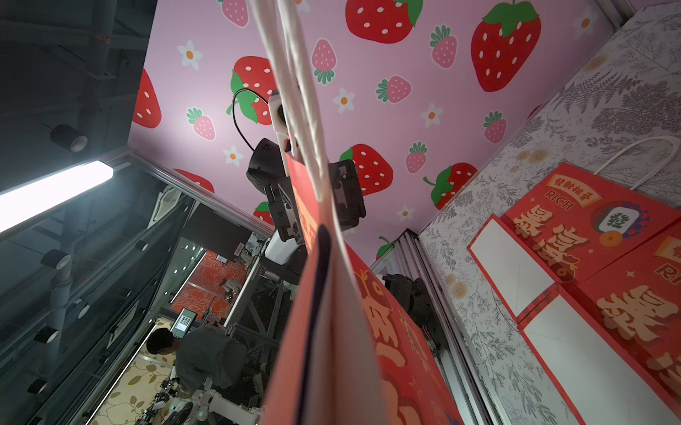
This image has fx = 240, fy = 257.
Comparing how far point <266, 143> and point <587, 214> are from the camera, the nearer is point <266, 143>.
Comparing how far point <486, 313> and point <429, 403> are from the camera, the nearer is point <429, 403>.
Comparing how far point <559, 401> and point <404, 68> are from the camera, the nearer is point <559, 401>.
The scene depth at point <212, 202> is 818 mm.
